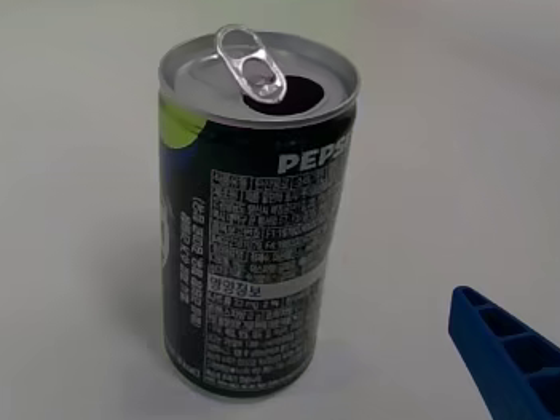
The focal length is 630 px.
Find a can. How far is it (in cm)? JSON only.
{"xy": [254, 157], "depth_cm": 14.9}
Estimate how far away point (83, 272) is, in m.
0.245
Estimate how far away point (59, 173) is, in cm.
30.0
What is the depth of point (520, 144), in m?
0.330
